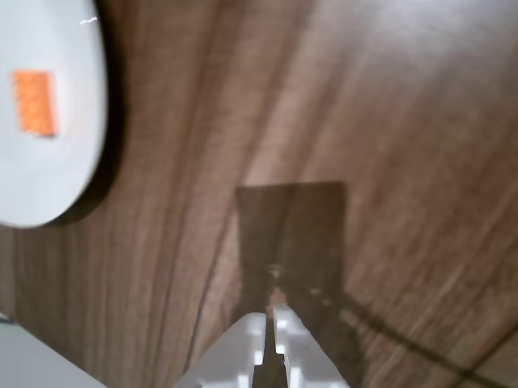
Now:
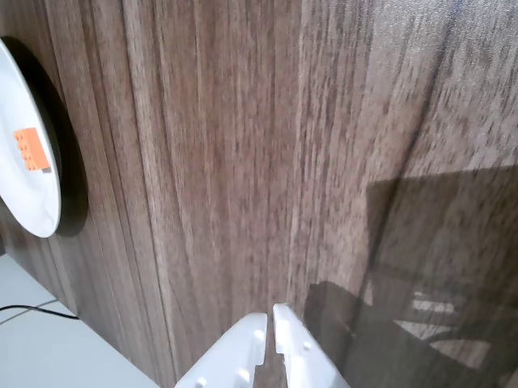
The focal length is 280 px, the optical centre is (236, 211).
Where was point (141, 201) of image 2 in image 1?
[216, 213]
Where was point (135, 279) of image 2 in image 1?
[158, 296]
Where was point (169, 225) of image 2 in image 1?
[254, 250]
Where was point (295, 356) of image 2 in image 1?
on the gripper
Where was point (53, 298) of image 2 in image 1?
out of view
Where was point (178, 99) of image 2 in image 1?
[348, 120]
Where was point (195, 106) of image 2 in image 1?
[373, 135]
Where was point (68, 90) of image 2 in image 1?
[137, 42]
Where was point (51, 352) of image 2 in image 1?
out of view
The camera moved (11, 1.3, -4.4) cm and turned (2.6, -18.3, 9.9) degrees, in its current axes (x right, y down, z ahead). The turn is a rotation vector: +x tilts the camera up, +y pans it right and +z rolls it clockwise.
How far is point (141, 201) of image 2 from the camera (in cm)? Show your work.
Match in image 1: (216, 213)
Lens distortion: small
With the camera's turn undone = (216, 213) rotated by (-2.6, 18.3, -9.9) degrees = (308, 222)
Disparity in x = 308 - 141 = 167 px
Pixels from centre = 308 - 236 = 72 px
Depth = (focal length · move right - pixels from centre · move ahead) / disparity = (280 · 11 - 72 · (-4.4)) / 167 = (3080 - (-316.8)) / 167 = 3396.8 / 167 = 20.3 cm
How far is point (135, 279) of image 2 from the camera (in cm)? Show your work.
Match in image 1: (158, 296)
Lens distortion: small
With the camera's turn undone = (158, 296) rotated by (-2.6, 18.3, -9.9) degrees = (265, 312)
Disparity in x = 265 - 135 = 130 px
Pixels from centre = 265 - 236 = 29 px
Depth = (focal length · move right - pixels from centre · move ahead) / disparity = (280 · 11 - 29 · (-4.4)) / 130 = (3080 - (-127.6)) / 130 = 3207.6 / 130 = 24.7 cm
